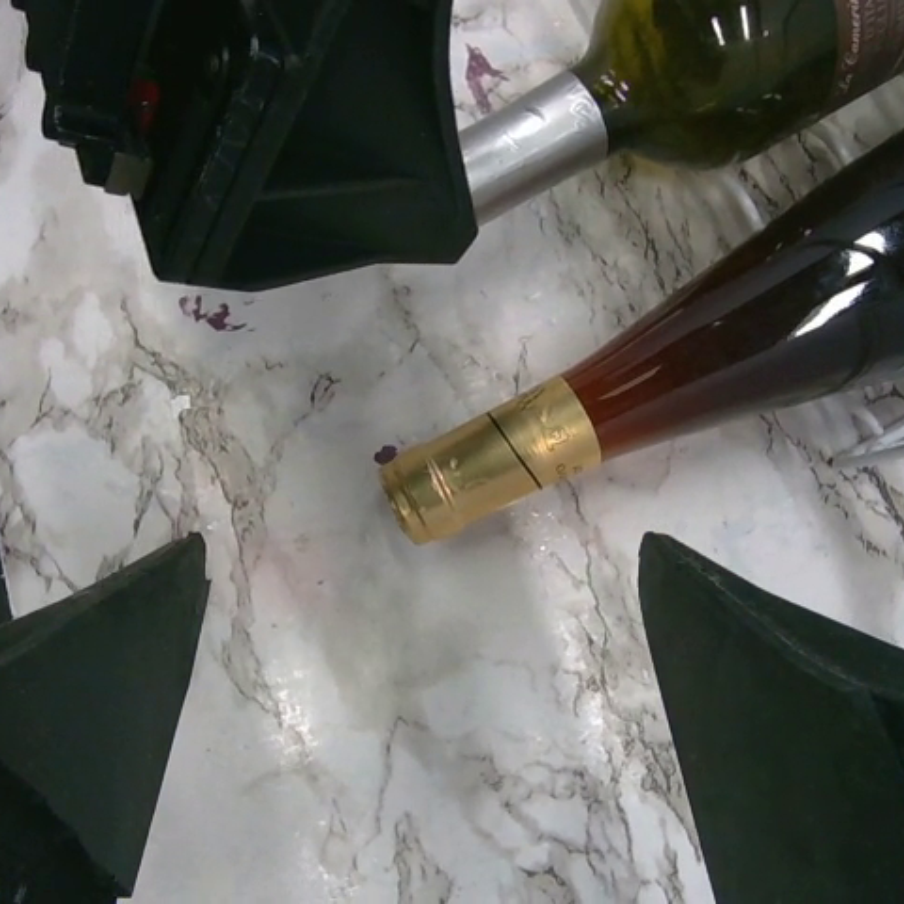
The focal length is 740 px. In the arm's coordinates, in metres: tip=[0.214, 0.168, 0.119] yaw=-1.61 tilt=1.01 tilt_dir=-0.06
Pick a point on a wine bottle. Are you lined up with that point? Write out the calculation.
Wine bottle: pixel (880, 281)
Going straight down, the gripper lands at: (425, 558)
Gap right in the image: about 0.129 m
Gap up in the image: about 0.074 m
Image right, in the arm's axes = (cos(yaw), sin(yaw)) = (cos(-1.61), sin(-1.61)) = (-0.039, -0.999)
Image up, in the arm's axes = (-sin(yaw), cos(yaw)) = (0.999, -0.039)
Move = gap right * image right + gap up * image up = 0.129 * (-0.039, -0.999) + 0.074 * (0.999, -0.039) = (0.069, -0.132) m
Target = tip + move = (0.214, 0.168) + (0.069, -0.132) = (0.283, 0.036) m
Length of the move = sqrt(0.069^2 + (-0.132)^2) = 0.149 m
Lined up (within 0.02 m)? 0.149 >= 0.02, so no
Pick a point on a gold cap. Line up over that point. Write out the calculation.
Gold cap: pixel (537, 441)
Going straight down, the gripper lands at: (425, 558)
Gap right in the image: about 0.034 m
Gap up in the image: about 0.033 m
Image right, in the arm's axes = (cos(yaw), sin(yaw)) = (cos(-1.61), sin(-1.61)) = (-0.039, -0.999)
Image up, in the arm's axes = (-sin(yaw), cos(yaw)) = (0.999, -0.039)
Move = gap right * image right + gap up * image up = 0.034 * (-0.039, -0.999) + 0.033 * (0.999, -0.039) = (0.032, -0.035) m
Target = tip + move = (0.214, 0.168) + (0.032, -0.035) = (0.246, 0.133) m
Length of the move = sqrt(0.032^2 + (-0.035)^2) = 0.047 m
Lined up to begin with (within 0.02 m)? 0.047 >= 0.02, so no
